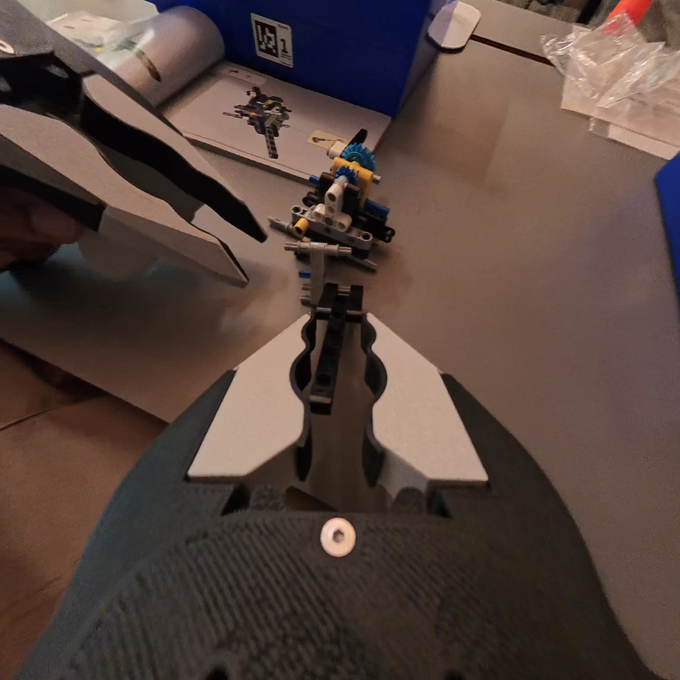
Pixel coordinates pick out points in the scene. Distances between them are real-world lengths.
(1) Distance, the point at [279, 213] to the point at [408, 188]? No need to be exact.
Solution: I'd say 11 cm.
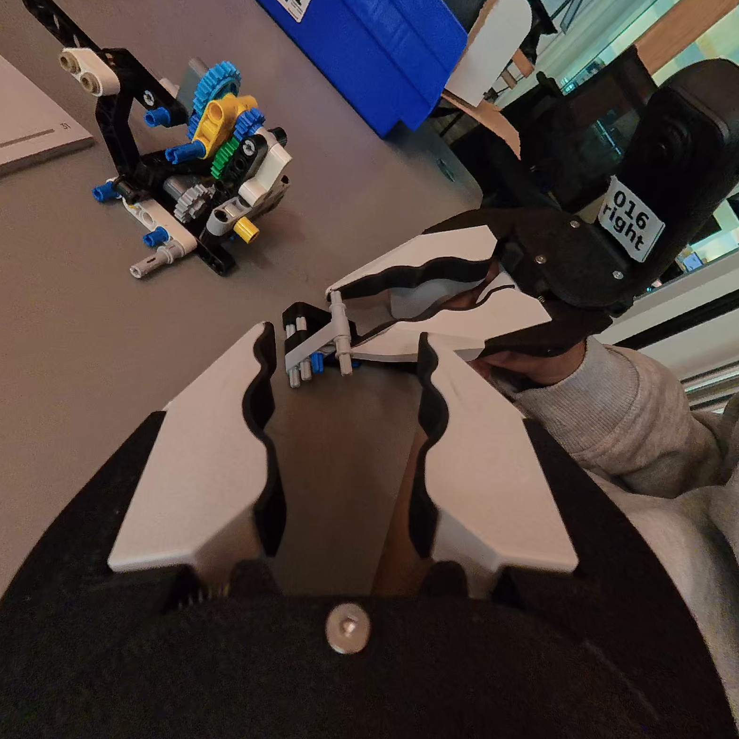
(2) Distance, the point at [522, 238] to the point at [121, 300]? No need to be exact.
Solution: I'd say 20 cm.
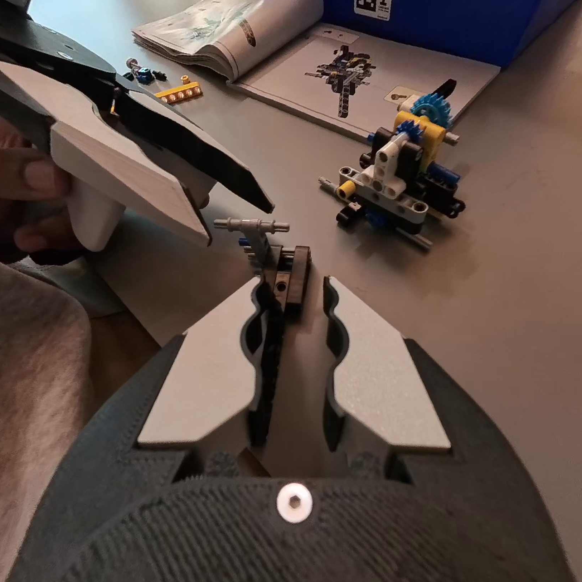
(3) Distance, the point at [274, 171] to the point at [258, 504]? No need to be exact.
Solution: I'd say 21 cm.
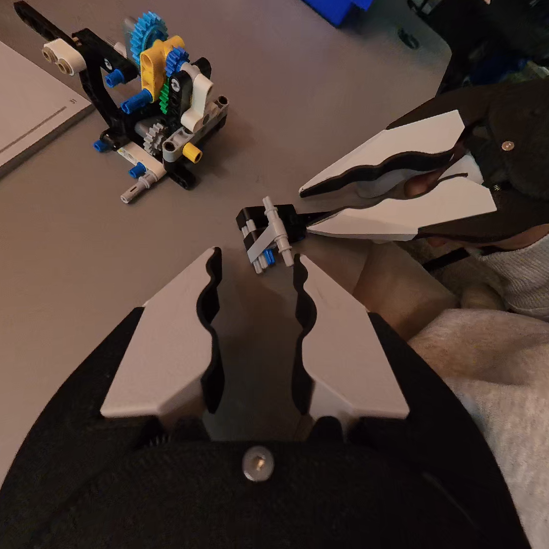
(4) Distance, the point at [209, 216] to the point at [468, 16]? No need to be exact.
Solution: I'd say 209 cm.
